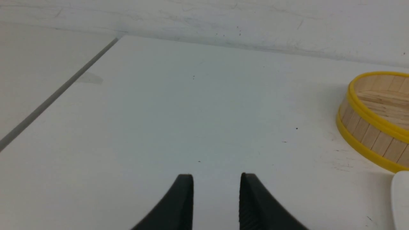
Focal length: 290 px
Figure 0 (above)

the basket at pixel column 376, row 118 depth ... 411 millimeters.
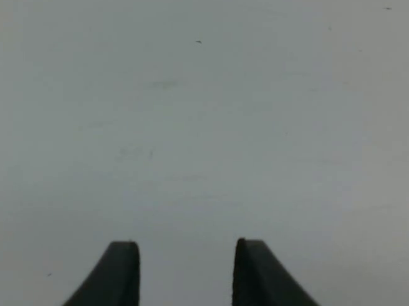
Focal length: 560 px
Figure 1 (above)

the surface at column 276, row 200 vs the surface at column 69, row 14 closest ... The surface at column 276, row 200.
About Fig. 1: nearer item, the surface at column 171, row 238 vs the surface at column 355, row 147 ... The surface at column 171, row 238.
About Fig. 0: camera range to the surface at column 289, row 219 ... 82 millimeters.
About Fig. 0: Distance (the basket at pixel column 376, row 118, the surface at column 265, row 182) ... 189 millimeters.
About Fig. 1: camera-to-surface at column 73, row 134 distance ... 288 millimeters.
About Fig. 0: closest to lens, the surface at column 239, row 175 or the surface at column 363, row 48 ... The surface at column 239, row 175.
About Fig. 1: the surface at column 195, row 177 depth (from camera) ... 275 millimeters.
